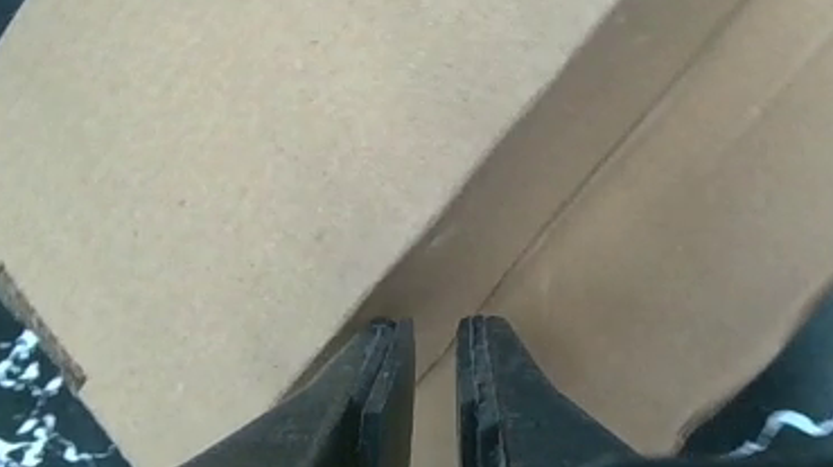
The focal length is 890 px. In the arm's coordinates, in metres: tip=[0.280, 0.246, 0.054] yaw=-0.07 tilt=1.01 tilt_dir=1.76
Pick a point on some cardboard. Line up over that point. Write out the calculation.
Cardboard: pixel (583, 14)
Going straight down, the gripper lands at: (502, 331)
Error right in the image ~ 0.031 m
Error up in the image ~ 0.045 m
Image right, in the arm's axes = (cos(yaw), sin(yaw)) = (cos(-0.07), sin(-0.07)) = (0.998, -0.070)
Image up, in the arm's axes = (-sin(yaw), cos(yaw)) = (0.070, 0.998)
Move = error right * image right + error up * image up = 0.031 * (0.998, -0.070) + 0.045 * (0.070, 0.998) = (0.034, 0.043) m
Target = tip + move = (0.280, 0.246) + (0.034, 0.043) = (0.314, 0.289) m
Length of the move = sqrt(0.034**2 + 0.043**2) = 0.055 m
Lined up before moving (within 0.02 m)? 0.055 >= 0.02, so no
